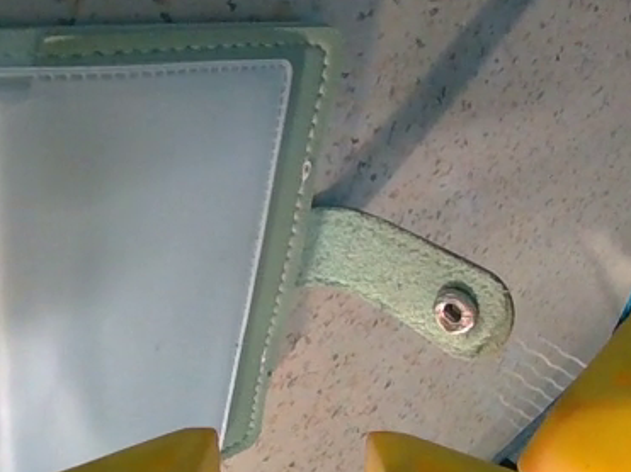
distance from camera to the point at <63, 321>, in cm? About 10.3 centimeters.
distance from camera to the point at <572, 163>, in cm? About 27.3 centimeters.
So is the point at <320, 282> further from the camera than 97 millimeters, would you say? Yes.
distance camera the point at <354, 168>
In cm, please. About 15.6 centimeters.
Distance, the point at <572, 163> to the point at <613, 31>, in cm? About 5.6 centimeters.
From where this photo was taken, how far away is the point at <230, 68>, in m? About 0.106 meters.
